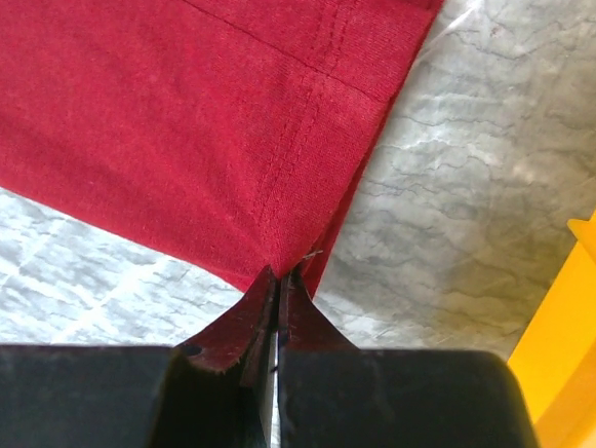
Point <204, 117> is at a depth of 0.14m.
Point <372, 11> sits 0.11m from the camera.
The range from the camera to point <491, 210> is 0.13m.
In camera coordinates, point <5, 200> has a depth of 0.18m.
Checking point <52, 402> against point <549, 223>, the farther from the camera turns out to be point <549, 223>.
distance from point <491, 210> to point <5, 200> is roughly 0.20m
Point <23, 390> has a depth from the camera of 0.03m.
